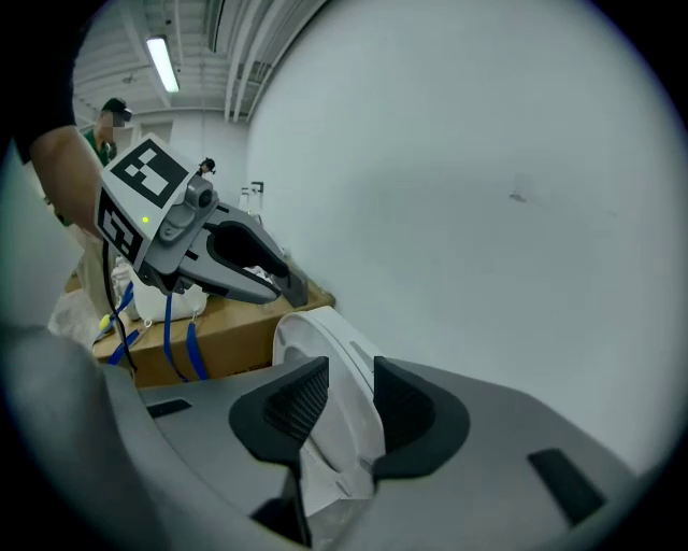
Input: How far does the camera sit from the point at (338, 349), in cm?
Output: 18.8 cm or so.
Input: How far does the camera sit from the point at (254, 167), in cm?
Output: 166.7 cm or so.
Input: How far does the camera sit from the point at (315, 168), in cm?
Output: 58.4 cm or so.
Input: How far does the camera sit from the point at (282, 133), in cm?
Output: 86.4 cm or so.
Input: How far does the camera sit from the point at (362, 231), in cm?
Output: 43.7 cm or so.
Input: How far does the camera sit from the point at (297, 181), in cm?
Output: 72.9 cm or so.
